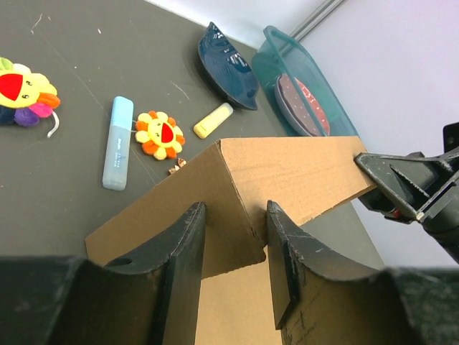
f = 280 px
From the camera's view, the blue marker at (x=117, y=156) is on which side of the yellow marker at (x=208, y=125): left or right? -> left
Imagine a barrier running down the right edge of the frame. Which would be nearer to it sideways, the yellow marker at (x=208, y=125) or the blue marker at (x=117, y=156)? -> the yellow marker
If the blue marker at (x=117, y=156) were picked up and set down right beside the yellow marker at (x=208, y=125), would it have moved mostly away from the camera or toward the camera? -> away from the camera
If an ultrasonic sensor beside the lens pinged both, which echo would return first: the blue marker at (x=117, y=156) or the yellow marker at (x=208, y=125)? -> the blue marker
